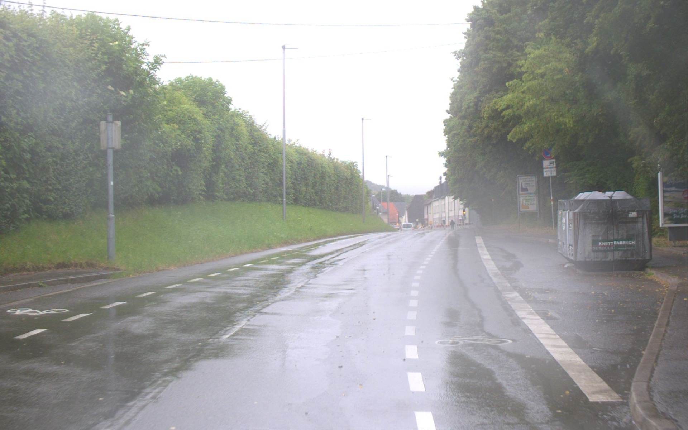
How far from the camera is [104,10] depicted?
29.7 m

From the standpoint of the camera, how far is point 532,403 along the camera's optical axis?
30.0 feet

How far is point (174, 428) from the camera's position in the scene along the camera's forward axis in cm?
808

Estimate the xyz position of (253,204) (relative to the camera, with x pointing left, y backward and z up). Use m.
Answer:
(3.51, -49.14, 0.26)

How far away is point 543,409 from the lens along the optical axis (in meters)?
8.99

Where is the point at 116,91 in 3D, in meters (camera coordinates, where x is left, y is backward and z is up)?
(5.39, -29.43, 2.85)

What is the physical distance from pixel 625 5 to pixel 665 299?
6705mm

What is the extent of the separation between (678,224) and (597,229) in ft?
29.6

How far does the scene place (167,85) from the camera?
3492cm

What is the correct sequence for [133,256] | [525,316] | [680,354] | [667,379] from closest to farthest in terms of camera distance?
[667,379], [680,354], [525,316], [133,256]

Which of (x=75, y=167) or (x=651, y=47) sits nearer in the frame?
(x=651, y=47)

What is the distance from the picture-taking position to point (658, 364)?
1083cm

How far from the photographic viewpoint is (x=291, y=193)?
2489 inches

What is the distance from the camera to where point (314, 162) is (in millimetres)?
70708

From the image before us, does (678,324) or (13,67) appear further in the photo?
(13,67)

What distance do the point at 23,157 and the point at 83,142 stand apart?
3.21 m

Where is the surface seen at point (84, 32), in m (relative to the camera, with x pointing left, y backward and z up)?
(5.73, -27.30, 3.93)

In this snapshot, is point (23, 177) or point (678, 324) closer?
point (678, 324)

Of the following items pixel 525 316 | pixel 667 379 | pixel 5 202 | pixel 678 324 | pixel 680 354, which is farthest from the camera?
pixel 5 202

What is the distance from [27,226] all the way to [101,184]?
4.85 m

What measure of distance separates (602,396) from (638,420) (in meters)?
1.06

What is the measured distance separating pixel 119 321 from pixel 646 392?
1836 centimetres

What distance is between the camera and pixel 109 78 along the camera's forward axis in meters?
29.5
